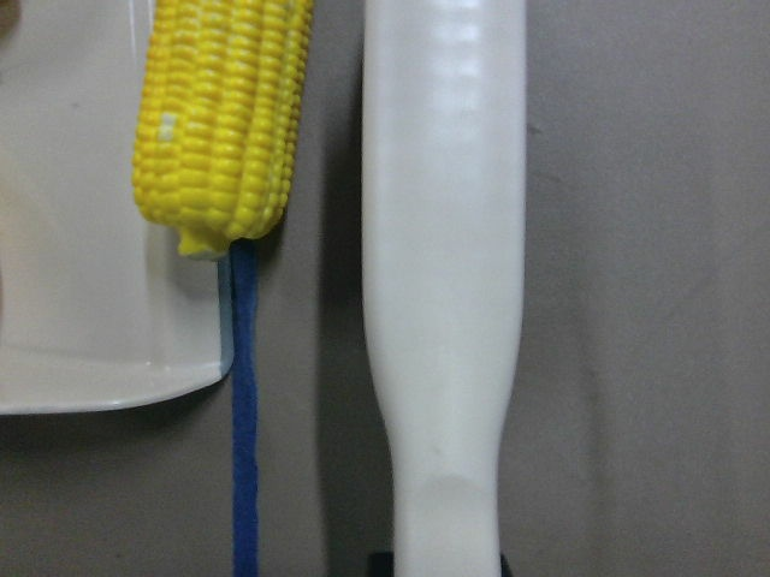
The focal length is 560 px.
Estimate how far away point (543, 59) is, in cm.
20.3
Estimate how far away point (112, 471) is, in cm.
21.4
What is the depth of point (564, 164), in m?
0.20
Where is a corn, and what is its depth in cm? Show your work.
Pixel: (214, 144)
Endpoints: (138, 114), (296, 134)
Apparent size = √((296 − 138)² + (134 − 114)²) = 159 px
Real size ≈ 4.7 cm
Depth = focal length × real size / apparent size = 560 × 4.7 / 159 = 16.6 cm
